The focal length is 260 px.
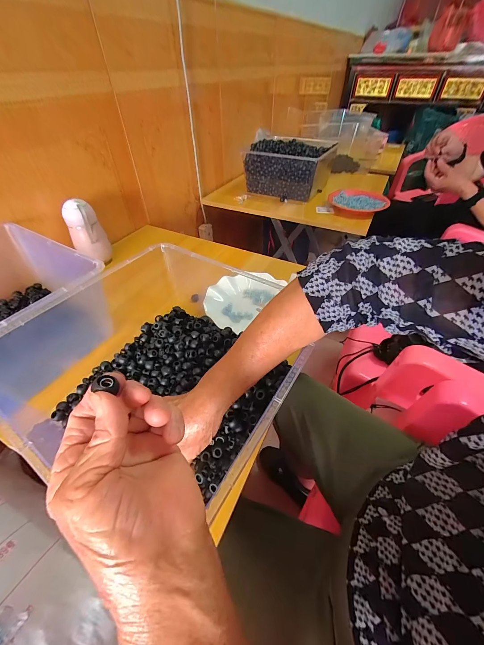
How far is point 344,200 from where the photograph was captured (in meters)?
0.89

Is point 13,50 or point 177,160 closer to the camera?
point 13,50

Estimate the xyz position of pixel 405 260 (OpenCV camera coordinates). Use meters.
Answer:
(0.138, -0.052, 0.216)

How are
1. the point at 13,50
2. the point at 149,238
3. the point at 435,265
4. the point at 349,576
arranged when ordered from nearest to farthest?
the point at 435,265 → the point at 349,576 → the point at 13,50 → the point at 149,238

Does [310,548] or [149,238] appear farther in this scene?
[149,238]

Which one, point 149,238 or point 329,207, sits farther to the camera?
point 329,207

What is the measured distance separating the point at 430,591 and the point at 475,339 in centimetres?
18.6

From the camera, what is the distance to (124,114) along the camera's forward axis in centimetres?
63.5

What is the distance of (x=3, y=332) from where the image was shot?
29.0 cm

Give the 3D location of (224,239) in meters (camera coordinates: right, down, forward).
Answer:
(-0.094, -0.442, 1.375)

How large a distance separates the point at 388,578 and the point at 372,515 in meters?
0.06

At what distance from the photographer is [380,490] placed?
320mm

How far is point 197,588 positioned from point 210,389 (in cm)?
14.6

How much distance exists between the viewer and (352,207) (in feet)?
2.80

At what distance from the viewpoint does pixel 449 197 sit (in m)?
1.06

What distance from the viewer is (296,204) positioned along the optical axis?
93.8 centimetres

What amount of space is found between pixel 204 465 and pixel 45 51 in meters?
0.76

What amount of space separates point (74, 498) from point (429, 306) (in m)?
0.26

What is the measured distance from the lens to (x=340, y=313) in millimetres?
248

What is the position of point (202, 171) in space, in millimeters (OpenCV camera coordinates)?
(-158, -603, 1030)

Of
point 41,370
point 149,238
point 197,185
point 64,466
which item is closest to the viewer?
point 64,466

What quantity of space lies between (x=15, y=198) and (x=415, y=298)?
0.72 m

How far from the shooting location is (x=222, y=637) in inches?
5.19
